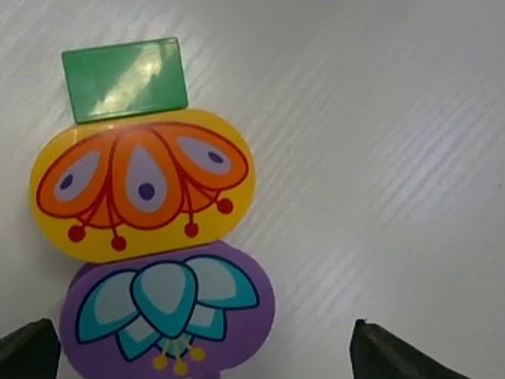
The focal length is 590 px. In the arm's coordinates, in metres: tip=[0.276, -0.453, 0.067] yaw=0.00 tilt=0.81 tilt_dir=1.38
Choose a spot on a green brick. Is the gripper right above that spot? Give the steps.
Green brick: at (125, 80)
Going straight down, the gripper lands at: (190, 319)
Gap right in the picture ≈ -0.017 m
Gap up in the picture ≈ 0.066 m
Picture right, in the arm's axes = (cos(yaw), sin(yaw)) = (cos(0.00), sin(0.00)) = (1.000, 0.000)
Picture up, in the arm's axes = (-sin(yaw), cos(yaw)) = (0.000, 1.000)
Move = gap right · picture right + gap up · picture up = -0.017 · (1.000, 0.000) + 0.066 · (0.000, 1.000) = (-0.017, 0.066) m
Target = tip + move = (0.276, -0.453) + (-0.017, 0.066) = (0.259, -0.387) m
Distance to move = √((-0.017)² + 0.066²) = 0.068 m
Lined up (within 0.02 m)? 0.068 ≥ 0.02, so no
